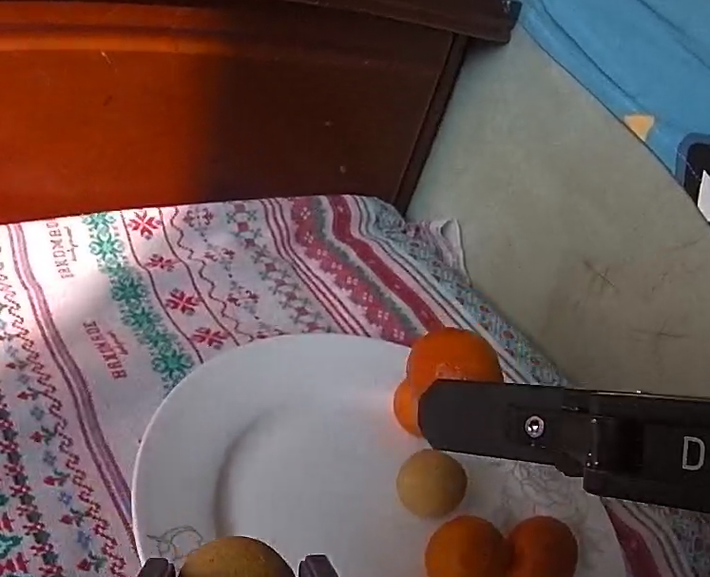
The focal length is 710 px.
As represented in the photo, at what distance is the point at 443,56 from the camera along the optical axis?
43.0 cm

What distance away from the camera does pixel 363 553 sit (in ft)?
0.817

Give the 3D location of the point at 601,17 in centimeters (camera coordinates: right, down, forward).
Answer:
(14.2, -15.5, 36.5)

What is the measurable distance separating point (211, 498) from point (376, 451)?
0.082 meters

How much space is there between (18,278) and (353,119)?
216mm

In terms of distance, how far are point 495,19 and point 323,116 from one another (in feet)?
0.409

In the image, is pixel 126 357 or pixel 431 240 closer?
pixel 126 357

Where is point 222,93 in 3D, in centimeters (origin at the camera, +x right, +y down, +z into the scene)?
(-6.7, -10.5, 36.4)

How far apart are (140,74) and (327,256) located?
0.149 m

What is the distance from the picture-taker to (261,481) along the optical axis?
0.260 metres

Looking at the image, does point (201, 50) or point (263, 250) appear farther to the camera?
point (263, 250)

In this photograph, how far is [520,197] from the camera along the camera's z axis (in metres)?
0.429

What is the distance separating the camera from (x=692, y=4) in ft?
1.070

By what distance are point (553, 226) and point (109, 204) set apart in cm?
25.1

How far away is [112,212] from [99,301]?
6.2cm

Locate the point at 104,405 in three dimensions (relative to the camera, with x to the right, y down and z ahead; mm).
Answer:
(-99, 45, 267)

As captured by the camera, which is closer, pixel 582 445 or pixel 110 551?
pixel 582 445

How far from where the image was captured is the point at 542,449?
165 millimetres

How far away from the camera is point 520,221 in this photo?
0.430 meters

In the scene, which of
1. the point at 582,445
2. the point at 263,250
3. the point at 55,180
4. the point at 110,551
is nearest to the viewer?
the point at 582,445

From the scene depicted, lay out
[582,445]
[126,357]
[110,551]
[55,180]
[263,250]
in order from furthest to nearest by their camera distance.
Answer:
[263,250] > [55,180] > [126,357] > [110,551] > [582,445]

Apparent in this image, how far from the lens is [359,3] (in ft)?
1.169

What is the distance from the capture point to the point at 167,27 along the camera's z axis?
32.2 cm
